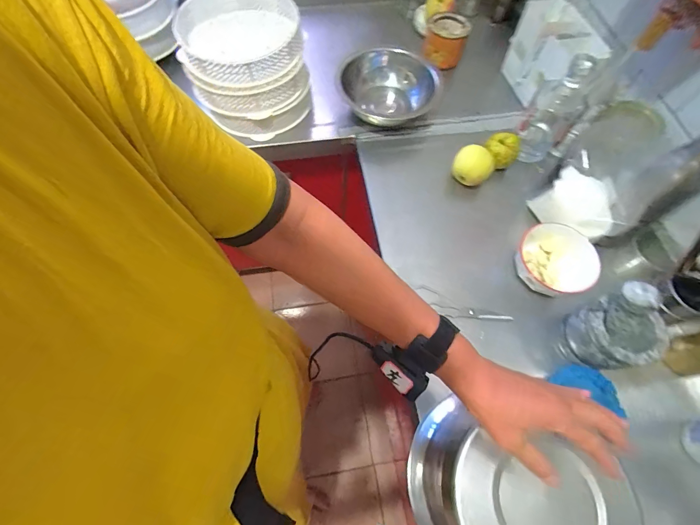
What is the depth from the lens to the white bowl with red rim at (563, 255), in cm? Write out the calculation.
Edge pixels: (514, 259), (600, 260)
Actual span across the line of sight ≈ 14.8 cm
Span in pixels = √((600 − 514)² + (260 − 259)²) = 86 px
Focal length ≈ 340 px
Distance from the camera = focal length × actual span ÷ span in pixels = 340 × 14.8 ÷ 86 = 58.5 cm
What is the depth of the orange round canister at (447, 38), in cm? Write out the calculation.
Edge pixels: (456, 14), (437, 68)
Actual span across the line of sight ≈ 13.4 cm
Span in pixels = √((456 − 437)² + (68 − 14)²) = 57 px
Distance from the camera = focal length × actual span ÷ span in pixels = 340 × 13.4 ÷ 57 = 79.9 cm
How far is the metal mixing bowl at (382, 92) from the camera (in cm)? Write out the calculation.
Edge pixels: (336, 83), (441, 83)
Actual span across the line of sight ≈ 22.6 cm
Span in pixels = 441 − 336 = 105 px
Distance from the camera = focal length × actual span ÷ span in pixels = 340 × 22.6 ÷ 105 = 73.2 cm
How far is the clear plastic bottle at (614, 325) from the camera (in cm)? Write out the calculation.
Edge pixels: (562, 329), (668, 329)
Actual span across the line of sight ≈ 15.2 cm
Span in pixels = 668 − 562 = 106 px
Distance from the camera = focal length × actual span ÷ span in pixels = 340 × 15.2 ÷ 106 = 48.8 cm
